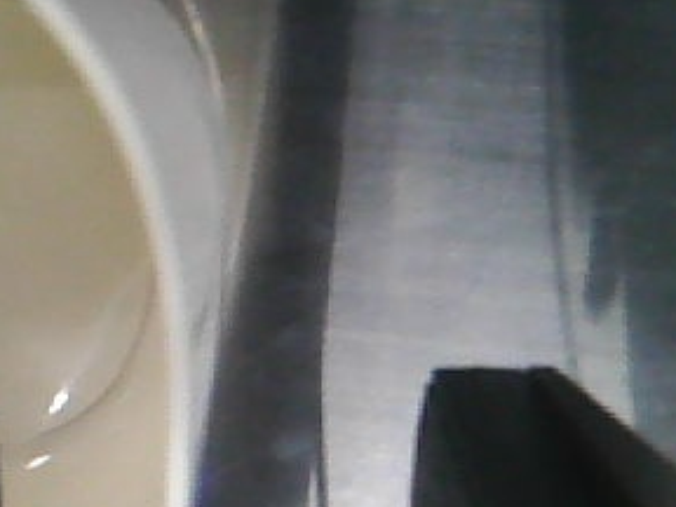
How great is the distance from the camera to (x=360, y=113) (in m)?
0.20

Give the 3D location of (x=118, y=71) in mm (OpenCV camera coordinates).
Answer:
(-31, -25, 160)

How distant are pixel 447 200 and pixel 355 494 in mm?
53

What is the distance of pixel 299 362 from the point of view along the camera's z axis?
0.20m

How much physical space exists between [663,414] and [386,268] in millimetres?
51

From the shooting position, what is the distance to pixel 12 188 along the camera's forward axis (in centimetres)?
19.6

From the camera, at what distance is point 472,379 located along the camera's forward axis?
0.368 ft

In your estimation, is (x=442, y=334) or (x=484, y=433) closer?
(x=484, y=433)

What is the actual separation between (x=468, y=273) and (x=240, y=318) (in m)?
0.04

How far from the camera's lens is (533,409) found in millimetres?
107

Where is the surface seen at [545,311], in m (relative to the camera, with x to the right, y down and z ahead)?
(0.034, 0.009, 0.203)

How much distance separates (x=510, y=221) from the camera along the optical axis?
0.20 meters

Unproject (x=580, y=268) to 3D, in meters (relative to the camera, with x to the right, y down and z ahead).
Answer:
(0.040, 0.002, 0.202)

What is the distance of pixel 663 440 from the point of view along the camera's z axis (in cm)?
20.8

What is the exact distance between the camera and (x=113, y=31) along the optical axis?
0.17m

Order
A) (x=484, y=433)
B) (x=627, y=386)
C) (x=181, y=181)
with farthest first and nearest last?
1. (x=627, y=386)
2. (x=181, y=181)
3. (x=484, y=433)

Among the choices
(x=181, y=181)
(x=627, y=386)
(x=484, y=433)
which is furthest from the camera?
(x=627, y=386)

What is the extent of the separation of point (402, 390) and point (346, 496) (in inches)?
0.86

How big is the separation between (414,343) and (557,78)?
51 millimetres

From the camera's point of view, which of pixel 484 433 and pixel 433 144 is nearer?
pixel 484 433

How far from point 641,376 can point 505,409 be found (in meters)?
0.10

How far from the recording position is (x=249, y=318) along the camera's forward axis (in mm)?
205
